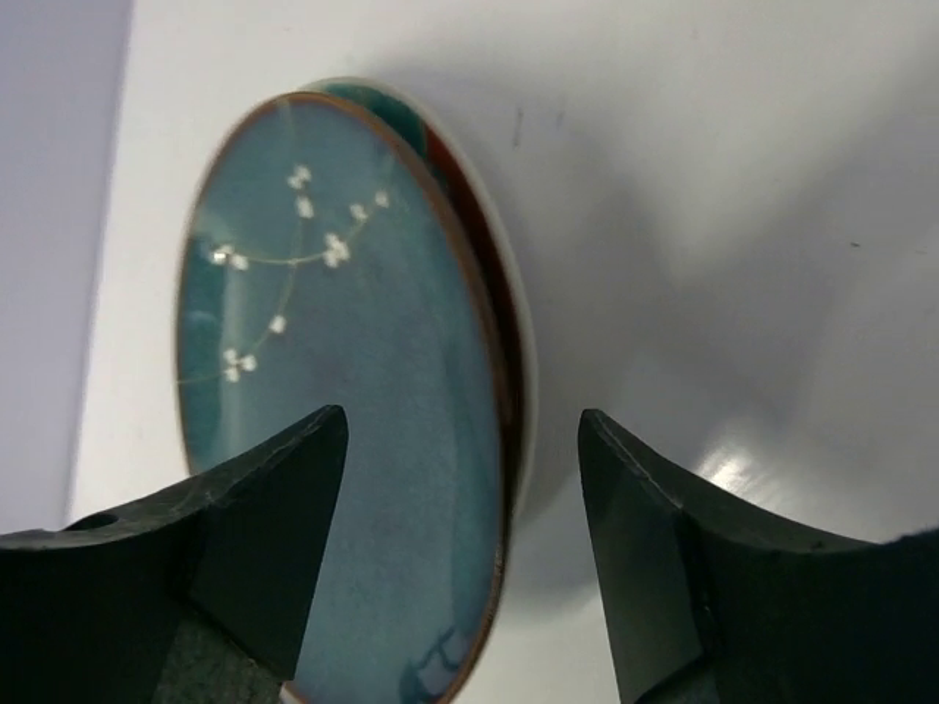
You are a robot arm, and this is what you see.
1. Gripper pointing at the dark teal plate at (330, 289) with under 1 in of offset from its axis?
No
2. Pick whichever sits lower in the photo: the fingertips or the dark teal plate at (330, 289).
The fingertips
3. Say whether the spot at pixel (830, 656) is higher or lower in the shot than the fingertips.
Lower
